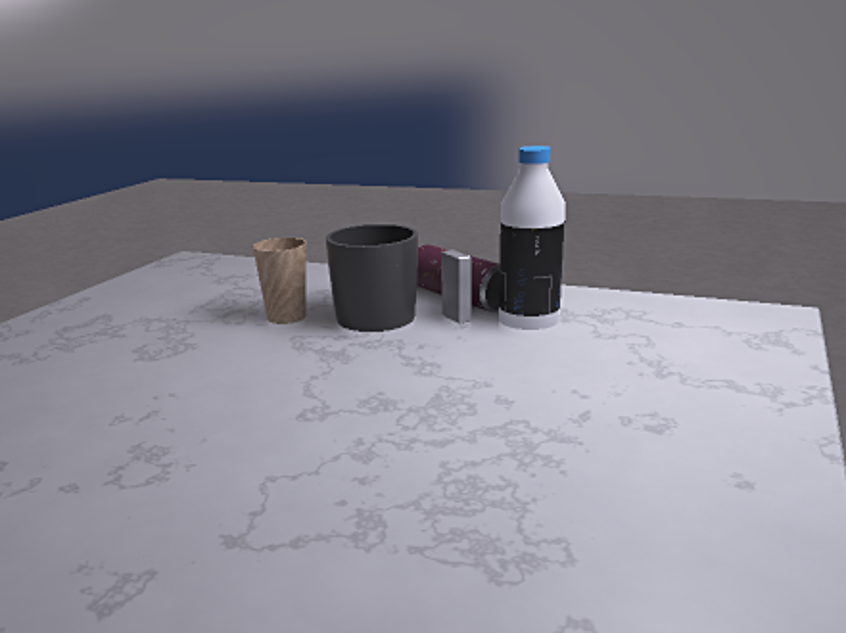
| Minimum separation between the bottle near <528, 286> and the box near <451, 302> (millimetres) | 31 |
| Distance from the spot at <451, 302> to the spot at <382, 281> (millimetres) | 87 |
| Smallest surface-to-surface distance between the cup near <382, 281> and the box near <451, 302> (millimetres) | 25 |
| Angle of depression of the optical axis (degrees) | 20 |
